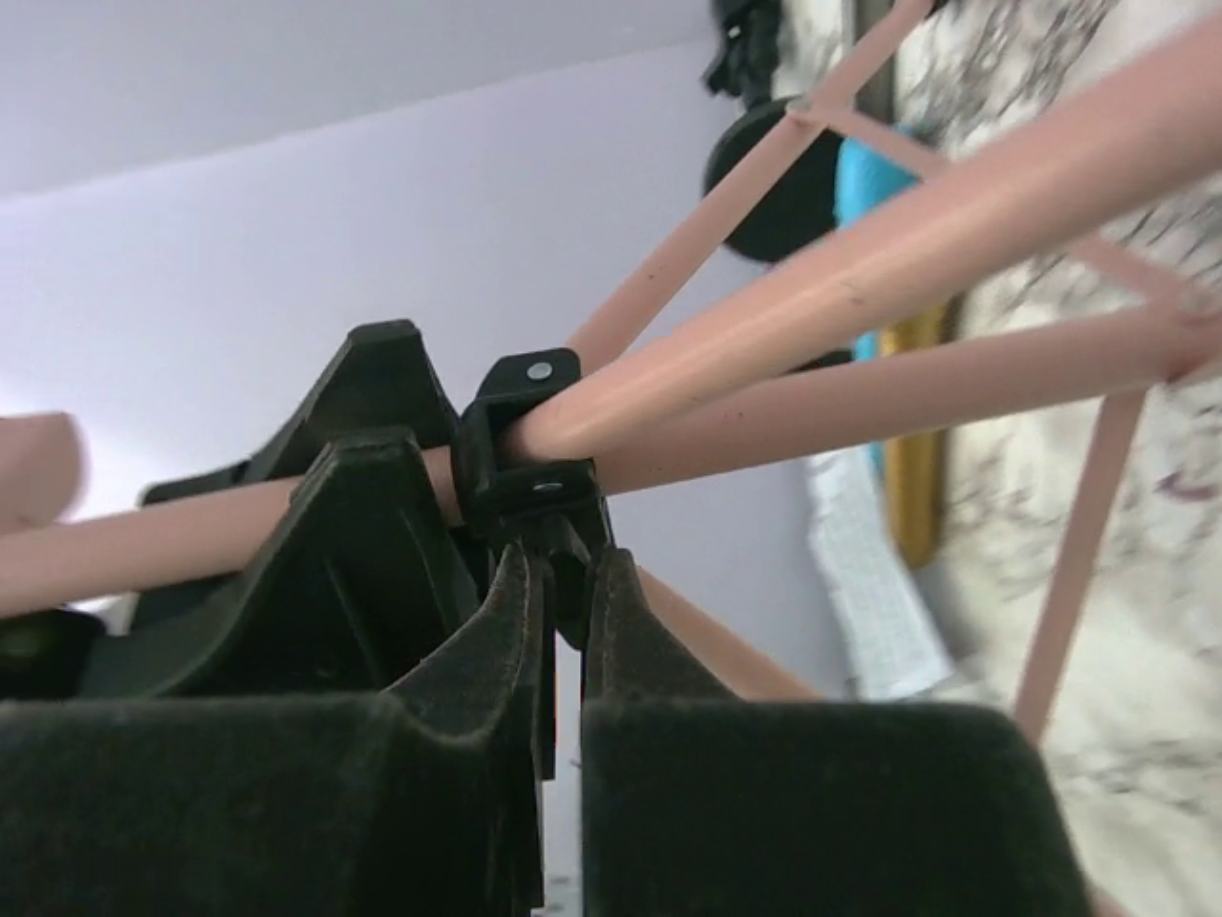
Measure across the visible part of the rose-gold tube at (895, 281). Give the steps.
True size: about 1.3 cm
Edges: (861, 222), (914, 314)
Size in pixels = sqrt((914 - 861)^2 + (314 - 222)^2) = 106 px
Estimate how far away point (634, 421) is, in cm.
12.8
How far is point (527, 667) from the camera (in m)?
0.087
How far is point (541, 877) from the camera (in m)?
0.072
